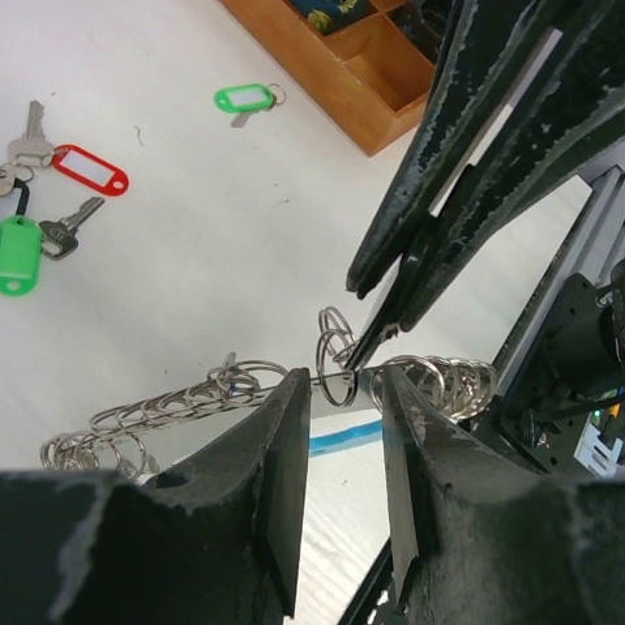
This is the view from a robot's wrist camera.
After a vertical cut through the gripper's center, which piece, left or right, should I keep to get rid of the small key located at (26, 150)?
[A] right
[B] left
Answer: A
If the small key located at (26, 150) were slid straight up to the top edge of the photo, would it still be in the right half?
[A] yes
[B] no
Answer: B
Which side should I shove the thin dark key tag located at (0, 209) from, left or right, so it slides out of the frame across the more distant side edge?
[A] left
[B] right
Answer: A
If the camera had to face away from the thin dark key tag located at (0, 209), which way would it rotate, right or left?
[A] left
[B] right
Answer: B
